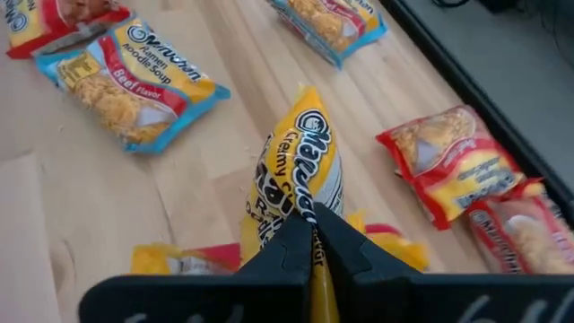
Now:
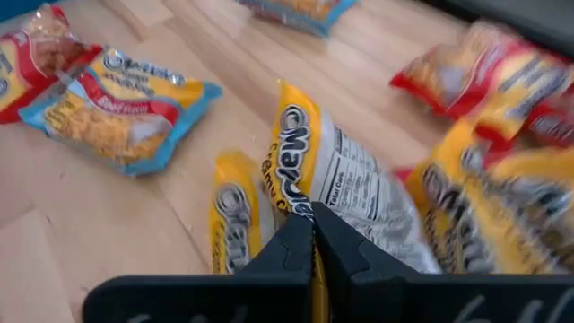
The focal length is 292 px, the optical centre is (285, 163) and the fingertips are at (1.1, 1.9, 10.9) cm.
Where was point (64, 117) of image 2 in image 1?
[78, 77]
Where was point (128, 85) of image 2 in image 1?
[146, 65]
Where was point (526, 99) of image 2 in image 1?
[474, 192]
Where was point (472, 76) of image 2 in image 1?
[442, 157]
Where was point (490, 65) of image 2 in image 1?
[459, 152]
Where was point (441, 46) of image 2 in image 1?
[429, 119]
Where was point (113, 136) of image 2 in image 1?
[122, 113]
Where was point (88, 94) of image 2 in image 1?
[106, 61]
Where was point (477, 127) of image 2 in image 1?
[431, 201]
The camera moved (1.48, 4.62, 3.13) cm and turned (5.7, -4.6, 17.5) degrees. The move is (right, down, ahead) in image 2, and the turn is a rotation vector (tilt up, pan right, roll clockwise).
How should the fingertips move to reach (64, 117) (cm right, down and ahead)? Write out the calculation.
Match in image 1: (78, 77)
Lens distortion: small
Without the rotation = (78, 77) rotated by (-5.7, 4.6, -17.5) degrees = (103, 169)
Shift in y = 169 - 117 = 52 px
Pixels from centre = 169 - 163 = 6 px
Depth = (focal length × move down - pixels from centre × move ahead) / shift = (292 × 4.62 - 6 × 3.13) / 52 = (1349.04 - 18.78) / 52 = 1330.26 / 52 = 25.6 cm
Right of the camera ≈ -19.7 cm
Down from the camera ≈ -4.1 cm
From the fingertips = (right, down, depth) - fingertips = (-19.7, -4.1, 25.6) - (1.1, 1.9, 10.9) = (-20.8, -6.0, 14.7) cm
If I closed now, would that point be between the fingertips? no
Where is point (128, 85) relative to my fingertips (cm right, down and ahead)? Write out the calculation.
Match in image 1: (146, 65)
Lens distortion: small
Without the rotation = (146, 65) rotated by (-5.7, 4.6, -17.5) degrees = (159, 139)
Shift in y = 139 - 85 = 54 px
Pixels from centre = 139 - 163 = -24 px
Depth = (focal length × move down - pixels from centre × move ahead) / shift = (292 × 4.62 - (-24) × 3.13) / 54 = (1349.04 - (-75.12)) / 54 = 1424.16 / 54 = 26.4 cm
Right of the camera ≈ -14.3 cm
Down from the camera ≈ -7.1 cm
From the fingertips = (right, down, depth) - fingertips = (-14.3, -7.1, 26.4) - (1.1, 1.9, 10.9) = (-15.4, -9.0, 15.5) cm
If I closed now, would that point be between the fingertips? no
